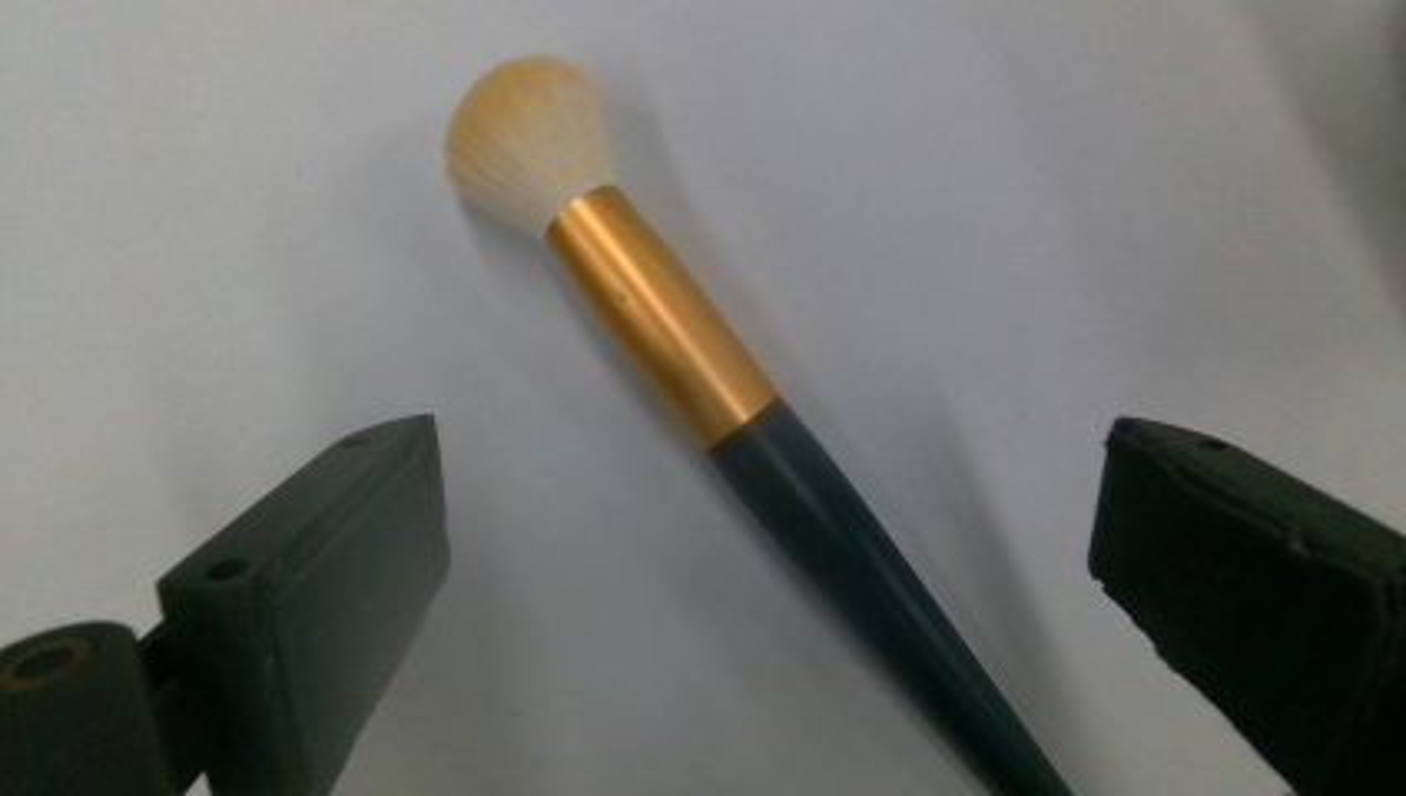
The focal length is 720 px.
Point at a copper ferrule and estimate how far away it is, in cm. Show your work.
Location: (651, 306)
Endpoints: (575, 203), (741, 423)
Apparent size = sqrt((741 - 575)^2 + (423 - 203)^2) = 276 px
True size: about 4.5 cm
Depth = focal length * true size / apparent size = 720 * 4.5 / 276 = 11.7 cm
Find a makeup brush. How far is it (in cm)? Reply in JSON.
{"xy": [525, 144], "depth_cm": 11.8}
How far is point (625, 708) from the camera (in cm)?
13.3
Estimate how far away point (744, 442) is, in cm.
11.9
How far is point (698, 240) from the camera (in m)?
0.138
